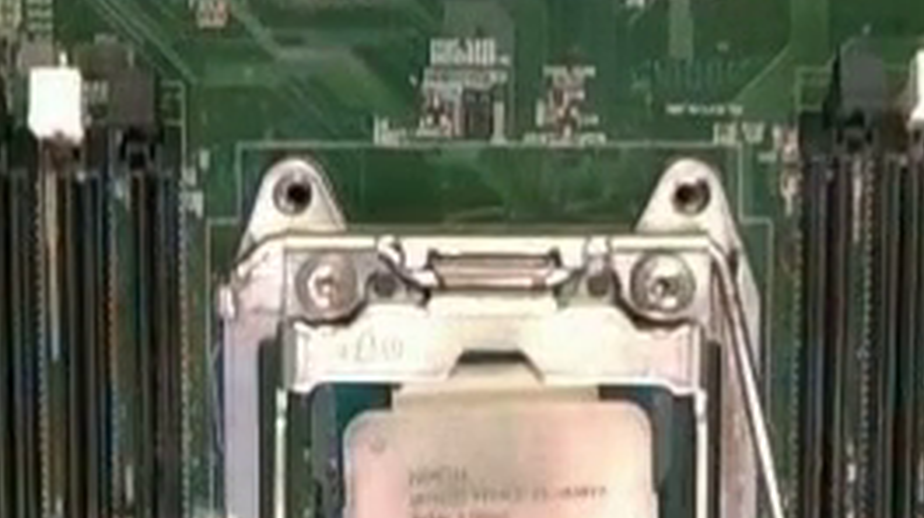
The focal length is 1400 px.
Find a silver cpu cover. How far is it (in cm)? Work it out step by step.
Position in the image: (484, 432)
Opposite edges: (229, 514), (750, 514)
Size in the image = 750 − 229 = 521 px
True size ≈ 7.4 cm
Depth = focal length × true size ÷ size in the image = 1400 × 7.4 ÷ 521 = 19.9 cm
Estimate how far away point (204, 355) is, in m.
0.196
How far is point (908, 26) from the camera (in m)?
0.196
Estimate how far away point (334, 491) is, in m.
0.195
